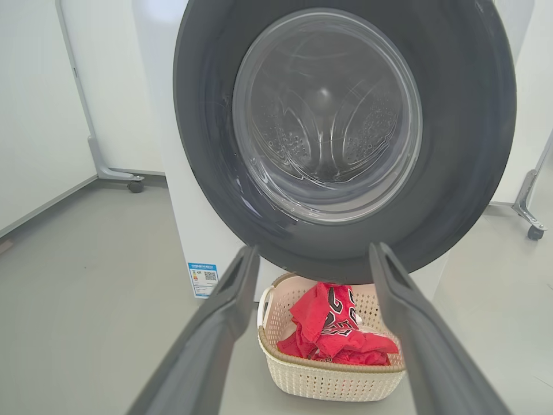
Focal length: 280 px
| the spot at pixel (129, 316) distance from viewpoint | 0.64 meters. |
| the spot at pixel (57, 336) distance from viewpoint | 0.59 meters. |
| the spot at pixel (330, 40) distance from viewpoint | 0.42 meters. |
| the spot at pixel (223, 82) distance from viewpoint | 0.45 meters. |
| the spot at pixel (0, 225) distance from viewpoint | 0.85 meters. |
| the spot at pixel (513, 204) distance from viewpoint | 0.99 meters. |
